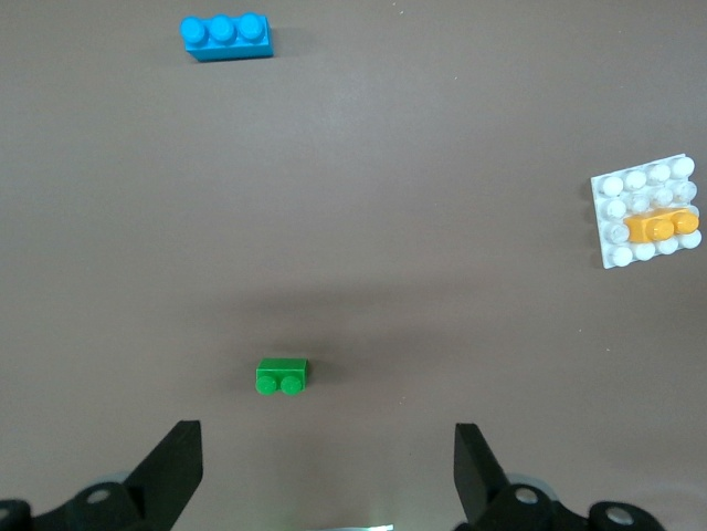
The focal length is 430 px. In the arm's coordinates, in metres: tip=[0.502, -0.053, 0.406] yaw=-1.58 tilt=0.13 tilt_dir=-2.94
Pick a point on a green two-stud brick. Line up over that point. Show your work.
Green two-stud brick: at (276, 373)
Where the gripper would land: (340, 250)
Offset right in the image: about -0.088 m
Offset up in the image: about -0.153 m
Image right, in the arm's axes = (cos(yaw), sin(yaw)) = (cos(-1.58), sin(-1.58)) = (-0.009, -1.000)
Image up, in the arm's axes = (-sin(yaw), cos(yaw)) = (1.000, -0.009)
Move = offset right * image right + offset up * image up = -0.088 * (-0.009, -1.000) + (-0.153) * (1.000, -0.009) = (-0.152, 0.089) m
Goal = tip + move = (0.502, -0.053) + (-0.152, 0.089) = (0.350, 0.036) m
Length of the move = sqrt((-0.152)^2 + 0.089^2) = 0.176 m
Lined up before moving (within 0.02 m)? 0.176 >= 0.02, so no
